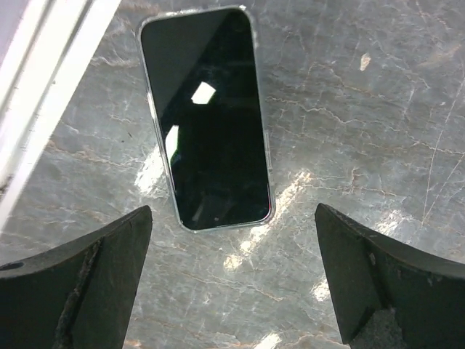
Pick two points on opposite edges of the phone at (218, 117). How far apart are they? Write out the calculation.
Physical span ~ 7.2 cm
Endpoints: (154, 125), (260, 113)
Apparent span = sqrt((260 - 154)**2 + (125 - 113)**2) = 107 px
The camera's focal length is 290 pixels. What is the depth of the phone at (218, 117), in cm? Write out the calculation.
Depth = focal length * physical span / apparent span = 290 * 7.2 / 107 = 19.5 cm
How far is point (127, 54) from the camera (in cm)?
18.7
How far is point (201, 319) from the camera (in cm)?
26.1
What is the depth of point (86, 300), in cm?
8.4
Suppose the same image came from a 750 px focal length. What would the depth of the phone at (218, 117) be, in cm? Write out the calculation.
Depth = focal length * physical span / apparent span = 750 * 7.2 / 107 = 50.5 cm
